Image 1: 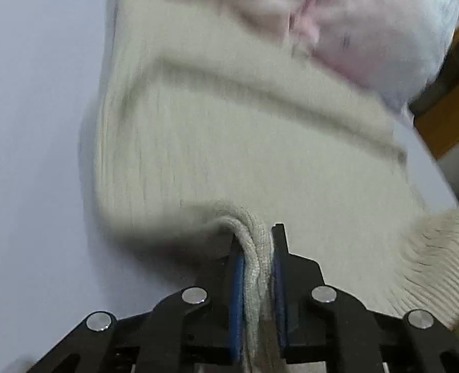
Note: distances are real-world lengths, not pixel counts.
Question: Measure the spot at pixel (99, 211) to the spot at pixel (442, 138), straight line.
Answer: 84.3 in

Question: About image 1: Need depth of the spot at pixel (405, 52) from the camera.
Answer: 21.6 in

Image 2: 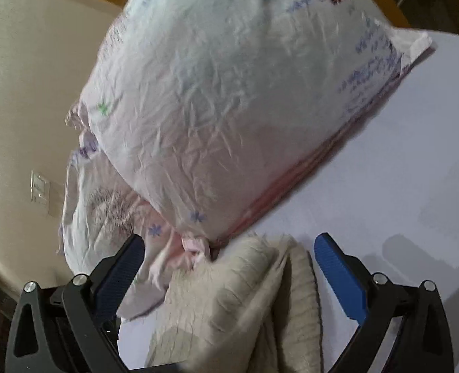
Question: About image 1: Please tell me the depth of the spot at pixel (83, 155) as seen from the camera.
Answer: 6.5 in

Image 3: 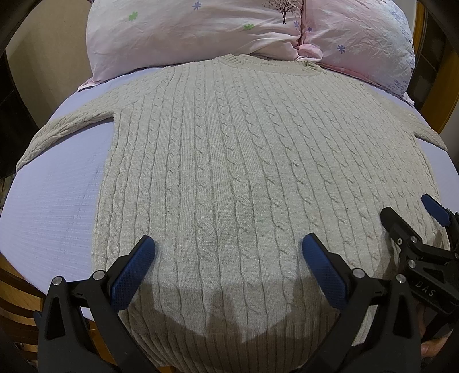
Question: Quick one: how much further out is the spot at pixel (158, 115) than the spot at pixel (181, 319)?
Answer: 4.0 in

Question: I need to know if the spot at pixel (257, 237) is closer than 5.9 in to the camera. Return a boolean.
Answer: true

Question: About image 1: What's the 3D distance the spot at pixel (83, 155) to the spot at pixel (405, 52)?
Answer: 25.8 in

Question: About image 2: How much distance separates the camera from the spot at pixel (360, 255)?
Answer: 5.4 in

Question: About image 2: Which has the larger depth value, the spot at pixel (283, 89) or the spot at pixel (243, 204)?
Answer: the spot at pixel (243, 204)

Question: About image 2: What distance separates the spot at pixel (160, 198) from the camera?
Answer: 10.8 in

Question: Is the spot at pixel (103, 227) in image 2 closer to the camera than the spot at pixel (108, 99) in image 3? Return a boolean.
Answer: false

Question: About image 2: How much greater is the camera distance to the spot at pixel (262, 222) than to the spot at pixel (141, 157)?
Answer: 1.4 in

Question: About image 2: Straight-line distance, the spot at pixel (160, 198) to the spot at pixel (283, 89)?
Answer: 8.1 in

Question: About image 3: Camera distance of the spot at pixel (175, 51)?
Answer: 10.9 in

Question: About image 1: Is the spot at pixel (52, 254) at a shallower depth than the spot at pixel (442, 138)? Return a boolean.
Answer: true

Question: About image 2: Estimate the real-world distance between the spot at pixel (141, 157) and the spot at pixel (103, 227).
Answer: 8.1 in

